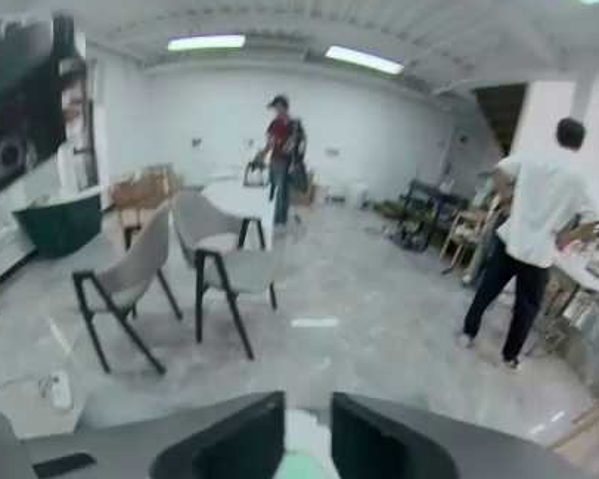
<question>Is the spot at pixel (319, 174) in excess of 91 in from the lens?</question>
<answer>Yes.</answer>
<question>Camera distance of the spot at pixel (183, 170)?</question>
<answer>About 456.4 cm from the camera.</answer>
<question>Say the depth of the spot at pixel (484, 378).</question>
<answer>99.1 cm from the camera.</answer>
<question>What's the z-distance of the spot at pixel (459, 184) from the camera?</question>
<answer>About 460.9 cm.</answer>
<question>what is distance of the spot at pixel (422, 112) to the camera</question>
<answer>About 441.0 cm from the camera.</answer>
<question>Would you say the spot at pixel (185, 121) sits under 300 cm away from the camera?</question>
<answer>No.</answer>
